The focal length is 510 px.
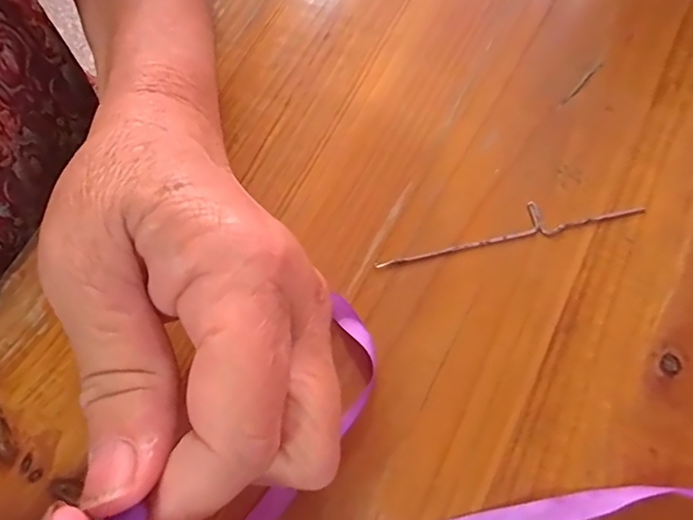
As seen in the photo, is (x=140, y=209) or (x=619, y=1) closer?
(x=140, y=209)

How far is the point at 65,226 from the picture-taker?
11.6 cm

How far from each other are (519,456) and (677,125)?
179mm

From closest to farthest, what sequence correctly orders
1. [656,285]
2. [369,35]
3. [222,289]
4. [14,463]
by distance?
1. [222,289]
2. [14,463]
3. [656,285]
4. [369,35]

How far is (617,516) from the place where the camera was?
204 millimetres

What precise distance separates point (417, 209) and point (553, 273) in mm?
65

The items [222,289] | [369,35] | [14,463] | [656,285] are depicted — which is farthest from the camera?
[369,35]

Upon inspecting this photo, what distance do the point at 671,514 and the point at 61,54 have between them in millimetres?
333

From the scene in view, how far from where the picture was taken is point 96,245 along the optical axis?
114 millimetres

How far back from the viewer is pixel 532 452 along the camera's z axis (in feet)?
0.690

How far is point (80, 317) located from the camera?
115 mm

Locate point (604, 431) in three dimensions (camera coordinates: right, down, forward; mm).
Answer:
(102, 68, 215)

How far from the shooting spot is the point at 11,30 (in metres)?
0.216

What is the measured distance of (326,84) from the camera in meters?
0.255

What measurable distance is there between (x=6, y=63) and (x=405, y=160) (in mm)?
185

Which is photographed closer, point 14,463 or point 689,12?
point 14,463

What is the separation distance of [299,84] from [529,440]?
7.55 inches

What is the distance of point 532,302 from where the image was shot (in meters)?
0.228

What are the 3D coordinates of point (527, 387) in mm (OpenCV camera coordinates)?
(73, 52, 217)

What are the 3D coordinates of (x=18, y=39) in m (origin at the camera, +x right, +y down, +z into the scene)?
(-0.149, -0.100, 0.221)

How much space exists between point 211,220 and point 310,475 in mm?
65

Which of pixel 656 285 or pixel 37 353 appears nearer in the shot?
pixel 37 353

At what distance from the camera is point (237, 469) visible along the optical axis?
105 millimetres
